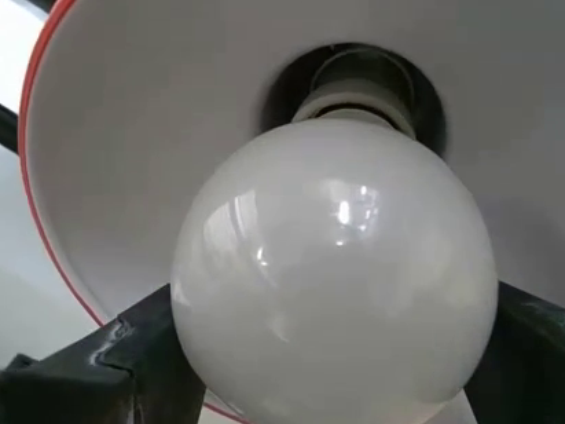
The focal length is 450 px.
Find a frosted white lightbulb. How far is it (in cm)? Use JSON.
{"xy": [333, 284], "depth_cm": 6.8}
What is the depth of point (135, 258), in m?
0.14
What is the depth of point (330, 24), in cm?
10.0
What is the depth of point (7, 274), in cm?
246.0
